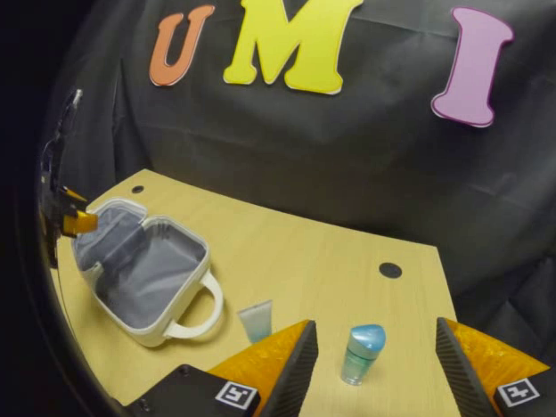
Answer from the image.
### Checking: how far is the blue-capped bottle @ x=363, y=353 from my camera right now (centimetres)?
about 27.4 centimetres

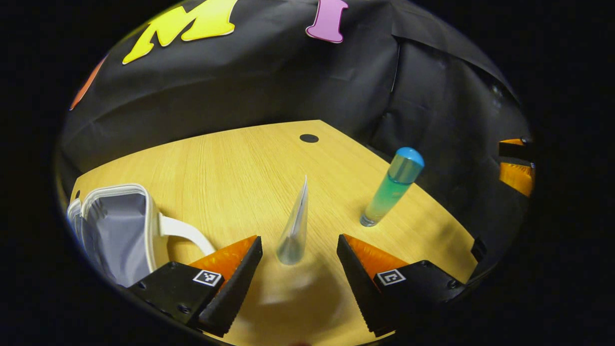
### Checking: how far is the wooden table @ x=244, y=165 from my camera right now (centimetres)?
about 30.9 centimetres

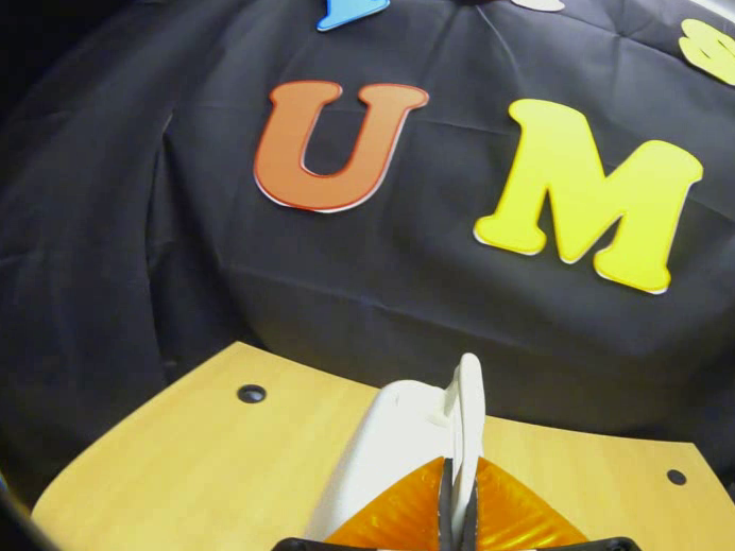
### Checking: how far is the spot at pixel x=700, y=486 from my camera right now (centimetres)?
about 29.5 centimetres

